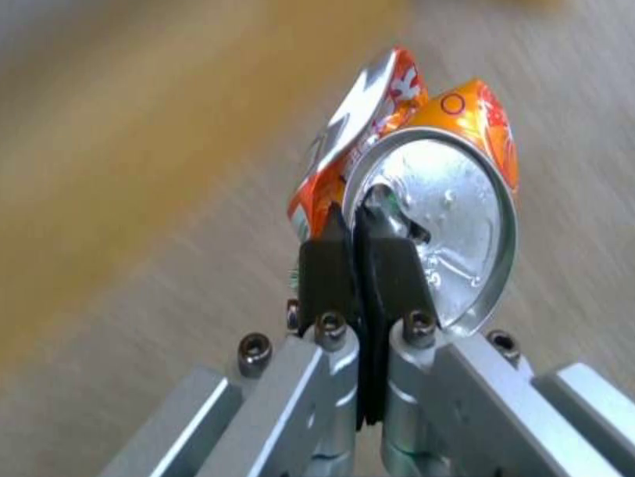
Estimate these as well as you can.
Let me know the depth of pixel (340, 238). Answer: 13.0 cm
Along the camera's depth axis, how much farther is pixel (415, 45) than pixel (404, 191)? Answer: 33.4 cm
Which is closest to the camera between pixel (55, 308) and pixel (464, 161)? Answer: pixel (464, 161)
